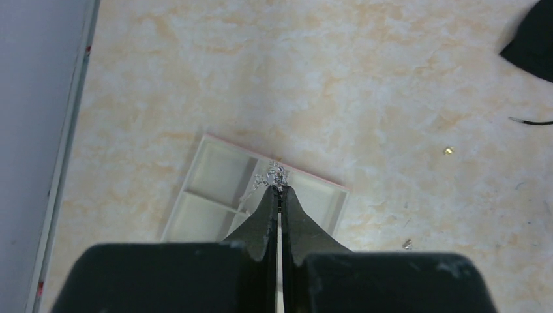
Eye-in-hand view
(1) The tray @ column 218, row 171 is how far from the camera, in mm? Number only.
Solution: 411
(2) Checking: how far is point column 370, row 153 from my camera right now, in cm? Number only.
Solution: 42.9
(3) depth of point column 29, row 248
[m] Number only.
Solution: 0.397
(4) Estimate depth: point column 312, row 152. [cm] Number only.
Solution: 42.5
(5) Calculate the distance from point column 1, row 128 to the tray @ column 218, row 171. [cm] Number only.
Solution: 26.5
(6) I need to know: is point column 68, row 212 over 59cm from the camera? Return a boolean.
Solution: False
